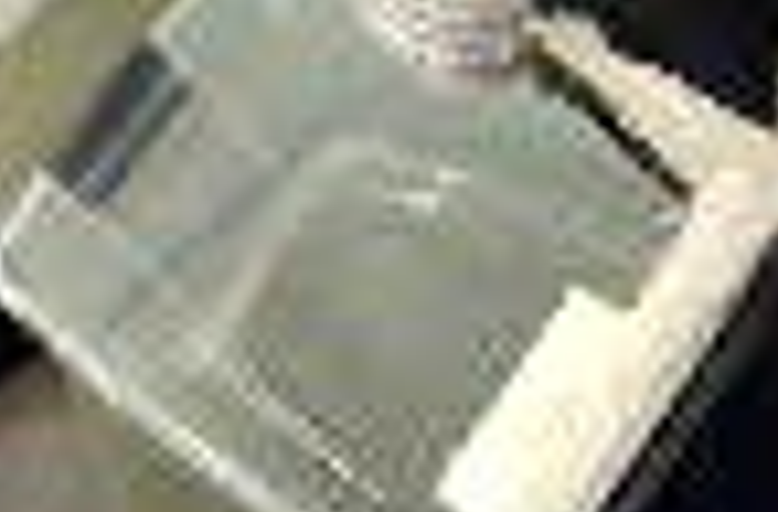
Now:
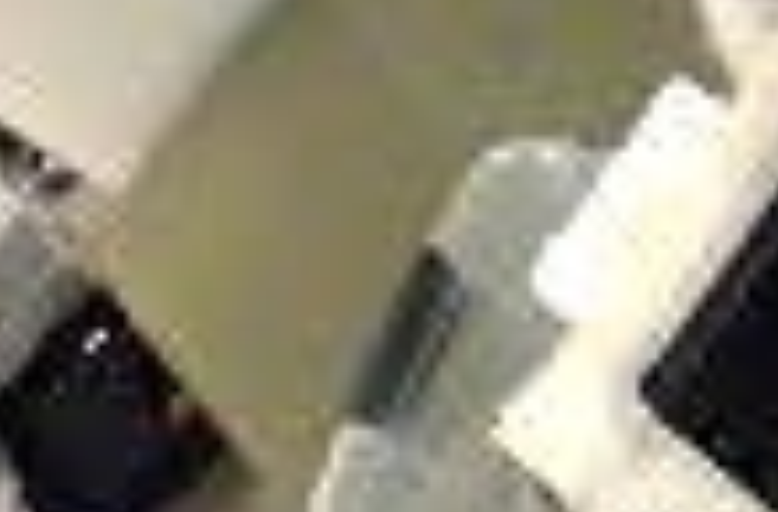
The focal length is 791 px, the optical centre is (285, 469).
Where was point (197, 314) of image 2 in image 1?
[9, 158]
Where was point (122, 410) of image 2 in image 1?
out of view
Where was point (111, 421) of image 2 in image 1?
out of view
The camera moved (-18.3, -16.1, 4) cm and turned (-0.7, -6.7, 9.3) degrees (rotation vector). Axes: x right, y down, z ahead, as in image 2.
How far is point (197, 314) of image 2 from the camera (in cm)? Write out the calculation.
Match in image 1: (9, 158)
Lens distortion: too large to triangulate
Depth by eye ≈ 87.8 cm
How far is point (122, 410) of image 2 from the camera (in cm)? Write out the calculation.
Match in image 1: out of view, so can't triangulate
Depth by eye ≈ 155.3 cm
